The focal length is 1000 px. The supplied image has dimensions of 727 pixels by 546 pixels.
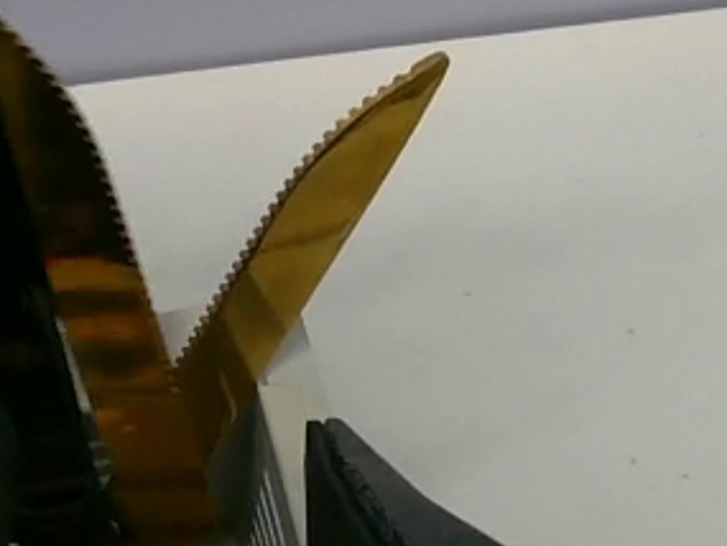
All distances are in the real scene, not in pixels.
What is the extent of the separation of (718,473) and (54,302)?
24.5 centimetres

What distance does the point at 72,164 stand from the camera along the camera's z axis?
0.128 m

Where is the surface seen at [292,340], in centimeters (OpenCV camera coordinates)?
(-1.3, 1.2, 18.0)

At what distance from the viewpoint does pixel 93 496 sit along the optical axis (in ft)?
0.506

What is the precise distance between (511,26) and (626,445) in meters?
0.166

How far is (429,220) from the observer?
0.349 m

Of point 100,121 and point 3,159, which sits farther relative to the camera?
point 100,121

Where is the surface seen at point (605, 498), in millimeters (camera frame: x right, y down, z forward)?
(71, 68, 312)

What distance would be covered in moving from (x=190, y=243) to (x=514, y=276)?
0.354ft

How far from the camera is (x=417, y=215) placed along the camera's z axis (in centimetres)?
35.0

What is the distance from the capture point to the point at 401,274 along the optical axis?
1.109 ft

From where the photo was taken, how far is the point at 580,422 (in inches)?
12.69

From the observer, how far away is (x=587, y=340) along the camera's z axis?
33.7 cm

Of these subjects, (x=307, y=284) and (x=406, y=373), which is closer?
(x=307, y=284)

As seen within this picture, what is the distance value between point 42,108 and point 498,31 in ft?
0.970

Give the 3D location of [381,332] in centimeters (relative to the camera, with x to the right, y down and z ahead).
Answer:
(0.5, 1.9, 32.7)

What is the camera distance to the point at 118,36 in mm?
346

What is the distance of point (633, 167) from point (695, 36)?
6.8 cm

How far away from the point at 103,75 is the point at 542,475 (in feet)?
0.673

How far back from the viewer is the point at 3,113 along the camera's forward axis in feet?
0.404

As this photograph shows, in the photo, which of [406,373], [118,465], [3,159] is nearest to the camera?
[3,159]

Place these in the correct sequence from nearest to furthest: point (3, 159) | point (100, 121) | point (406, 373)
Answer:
point (3, 159) → point (406, 373) → point (100, 121)

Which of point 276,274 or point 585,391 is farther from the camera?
point 585,391
